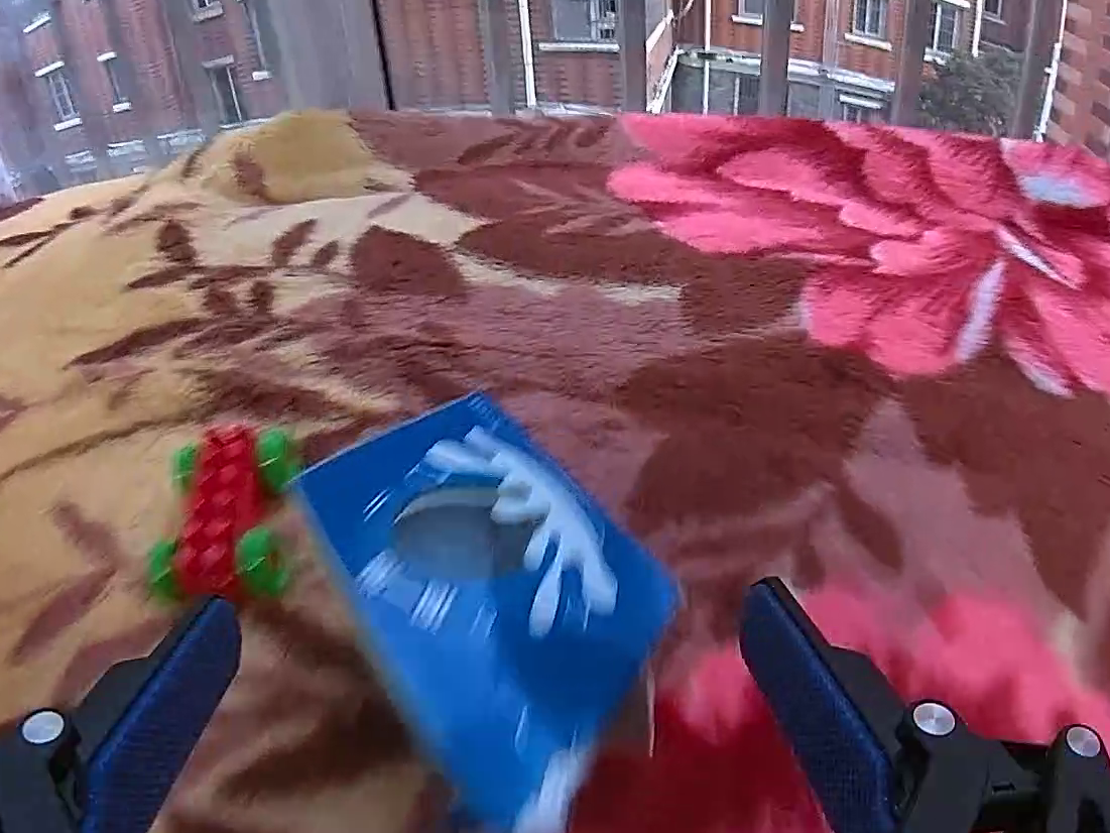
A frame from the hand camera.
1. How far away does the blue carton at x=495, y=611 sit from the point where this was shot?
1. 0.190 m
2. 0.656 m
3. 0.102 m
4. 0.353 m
3. 0.102 m
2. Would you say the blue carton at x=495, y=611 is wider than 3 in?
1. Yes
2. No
2. No
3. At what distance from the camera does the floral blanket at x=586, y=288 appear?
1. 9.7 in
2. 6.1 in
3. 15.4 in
1. 9.7 in
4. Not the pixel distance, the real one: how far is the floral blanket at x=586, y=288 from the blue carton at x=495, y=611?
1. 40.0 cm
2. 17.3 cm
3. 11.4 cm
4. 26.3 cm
2. 17.3 cm
